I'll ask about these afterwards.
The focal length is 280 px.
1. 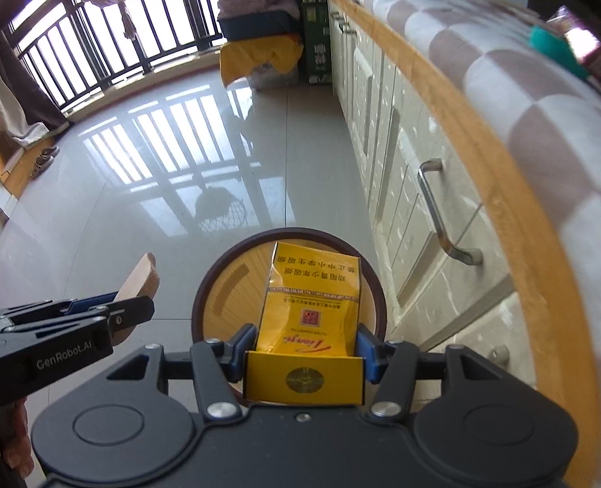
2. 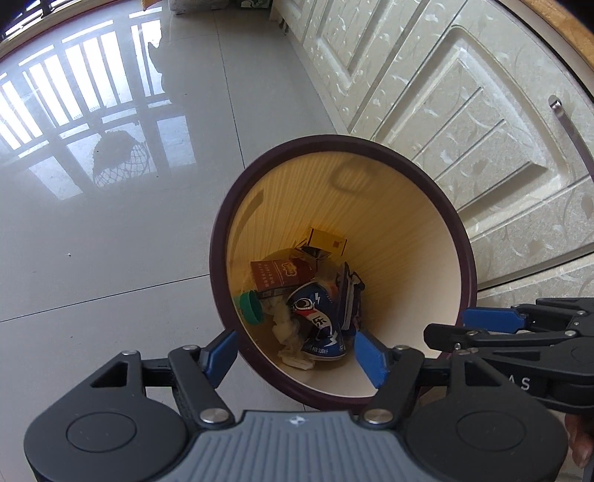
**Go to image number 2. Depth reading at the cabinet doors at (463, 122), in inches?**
About 9 inches

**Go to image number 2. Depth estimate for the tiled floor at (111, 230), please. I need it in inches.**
About 17 inches

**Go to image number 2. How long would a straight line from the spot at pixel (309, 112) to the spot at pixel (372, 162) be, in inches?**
About 17 inches

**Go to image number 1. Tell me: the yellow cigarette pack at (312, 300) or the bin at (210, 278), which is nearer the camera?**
The yellow cigarette pack

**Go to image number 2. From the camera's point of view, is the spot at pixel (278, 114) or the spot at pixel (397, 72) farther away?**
The spot at pixel (278, 114)

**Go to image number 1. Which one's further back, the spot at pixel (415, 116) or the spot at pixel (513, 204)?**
The spot at pixel (415, 116)

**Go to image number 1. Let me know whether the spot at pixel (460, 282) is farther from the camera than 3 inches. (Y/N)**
Y

